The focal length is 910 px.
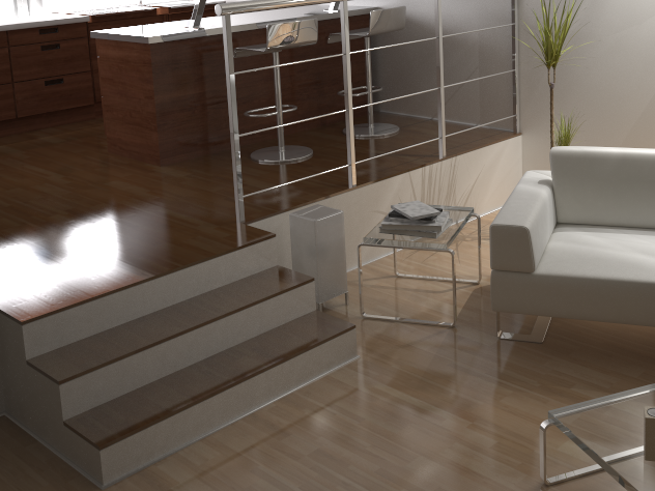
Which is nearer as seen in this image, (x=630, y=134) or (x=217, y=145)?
(x=630, y=134)

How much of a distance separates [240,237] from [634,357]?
1.79 metres

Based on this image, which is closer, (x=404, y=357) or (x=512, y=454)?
(x=512, y=454)

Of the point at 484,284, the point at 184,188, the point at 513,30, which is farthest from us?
the point at 513,30

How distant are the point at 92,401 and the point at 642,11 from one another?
3574 millimetres

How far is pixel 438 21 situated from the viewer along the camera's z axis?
5.09 meters

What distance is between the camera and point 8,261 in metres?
4.10

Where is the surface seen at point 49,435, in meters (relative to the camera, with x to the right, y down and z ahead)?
(-1.01, 0.67, 3.53)

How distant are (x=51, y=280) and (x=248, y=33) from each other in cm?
249

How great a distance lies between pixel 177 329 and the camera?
3.69 m

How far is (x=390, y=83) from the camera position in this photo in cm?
659

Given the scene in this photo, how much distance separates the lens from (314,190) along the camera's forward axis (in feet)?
16.0

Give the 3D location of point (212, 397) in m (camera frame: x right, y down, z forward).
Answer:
(-0.42, 0.55, 3.52)

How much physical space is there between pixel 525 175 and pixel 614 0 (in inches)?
56.5

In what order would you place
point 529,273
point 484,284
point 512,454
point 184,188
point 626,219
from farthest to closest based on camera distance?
point 184,188 > point 484,284 > point 626,219 > point 529,273 > point 512,454

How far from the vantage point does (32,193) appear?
5.13m

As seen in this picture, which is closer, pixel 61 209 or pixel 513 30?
pixel 61 209

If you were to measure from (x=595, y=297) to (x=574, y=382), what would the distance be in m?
0.34

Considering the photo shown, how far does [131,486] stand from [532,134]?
354 centimetres

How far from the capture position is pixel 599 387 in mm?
3649

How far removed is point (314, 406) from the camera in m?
3.67

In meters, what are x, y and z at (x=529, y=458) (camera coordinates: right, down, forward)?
(0.69, 0.72, 3.24)

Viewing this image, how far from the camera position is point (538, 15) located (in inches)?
216
